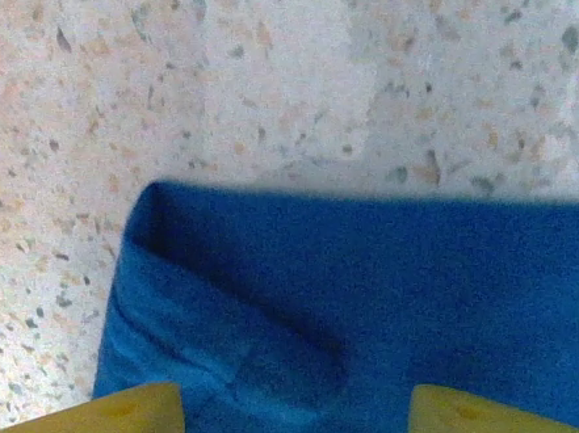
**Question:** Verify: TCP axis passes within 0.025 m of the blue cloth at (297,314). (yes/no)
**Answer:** Yes.

